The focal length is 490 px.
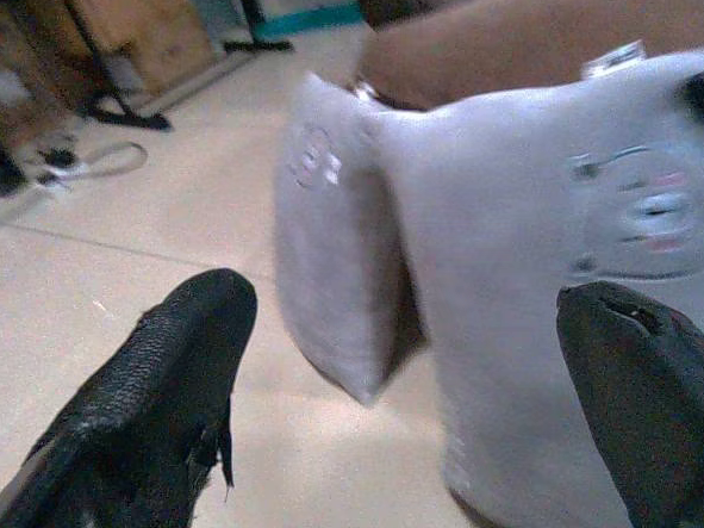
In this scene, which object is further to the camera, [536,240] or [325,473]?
[325,473]

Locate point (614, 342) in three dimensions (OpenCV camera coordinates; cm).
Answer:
(4.4, 1.3, 8.0)

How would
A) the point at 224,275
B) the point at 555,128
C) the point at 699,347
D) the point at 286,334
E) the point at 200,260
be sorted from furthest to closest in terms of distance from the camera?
the point at 200,260
the point at 286,334
the point at 555,128
the point at 224,275
the point at 699,347

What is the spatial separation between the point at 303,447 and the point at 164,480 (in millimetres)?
625

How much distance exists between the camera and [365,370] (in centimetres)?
65.4

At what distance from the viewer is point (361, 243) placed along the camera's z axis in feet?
1.841

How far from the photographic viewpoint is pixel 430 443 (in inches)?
24.26

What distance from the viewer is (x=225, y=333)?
0.083m

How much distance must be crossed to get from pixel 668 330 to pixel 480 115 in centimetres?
28.3

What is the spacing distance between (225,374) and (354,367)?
0.581 meters

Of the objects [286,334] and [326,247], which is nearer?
[326,247]

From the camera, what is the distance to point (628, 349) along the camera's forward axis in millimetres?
76

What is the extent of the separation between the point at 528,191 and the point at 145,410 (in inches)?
11.68

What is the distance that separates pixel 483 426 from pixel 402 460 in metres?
0.205

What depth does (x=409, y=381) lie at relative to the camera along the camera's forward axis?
2.248 feet

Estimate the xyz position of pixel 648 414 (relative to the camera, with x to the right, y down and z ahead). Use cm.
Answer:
(4.4, 2.2, 7.1)

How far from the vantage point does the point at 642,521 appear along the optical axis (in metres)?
0.072

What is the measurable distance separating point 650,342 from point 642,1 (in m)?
0.544

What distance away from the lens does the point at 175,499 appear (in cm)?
7.0

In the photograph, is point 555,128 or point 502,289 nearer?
point 555,128

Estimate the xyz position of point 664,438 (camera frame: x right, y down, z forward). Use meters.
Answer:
(0.044, 0.025, 0.067)

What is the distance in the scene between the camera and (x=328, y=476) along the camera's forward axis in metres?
0.616

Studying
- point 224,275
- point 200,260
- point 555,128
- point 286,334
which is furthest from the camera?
point 200,260
